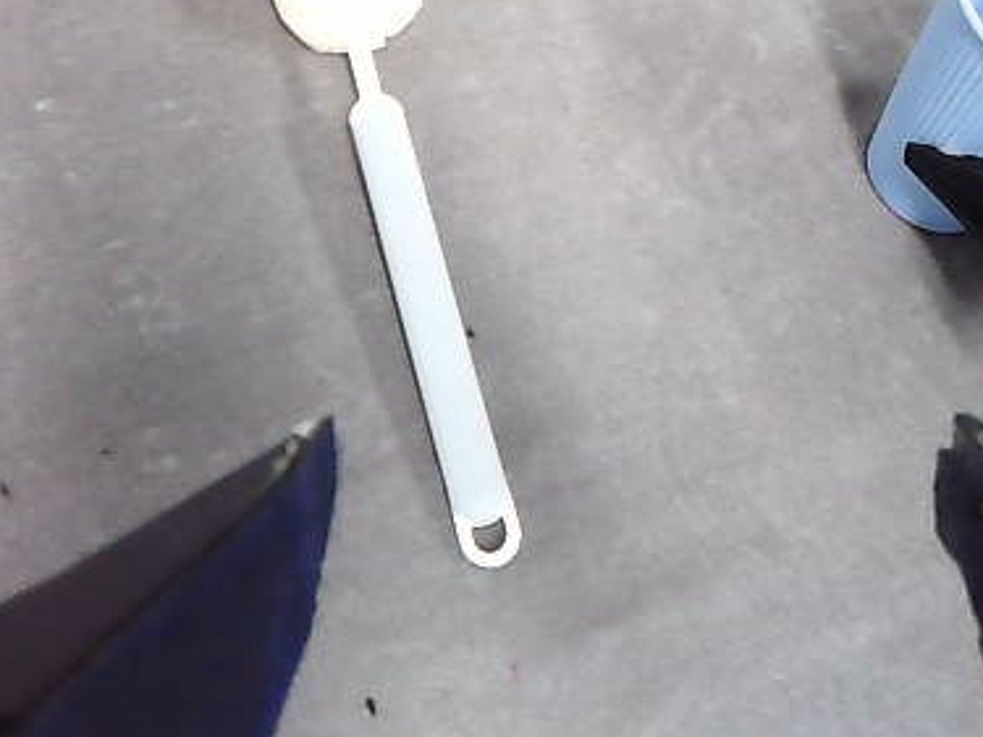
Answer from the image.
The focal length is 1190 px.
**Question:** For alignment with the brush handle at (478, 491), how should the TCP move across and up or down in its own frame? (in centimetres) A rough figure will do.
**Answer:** Aligning the claw with the brush handle at (478, 491) in the gripper's frame takes 5 centimetres left and 14 centimetres down.

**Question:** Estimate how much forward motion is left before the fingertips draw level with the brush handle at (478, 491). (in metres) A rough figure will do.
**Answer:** Counting only the direction the gripper points, the brush handle at (478, 491) is ahead of the jaw tips by 0.20 metres.

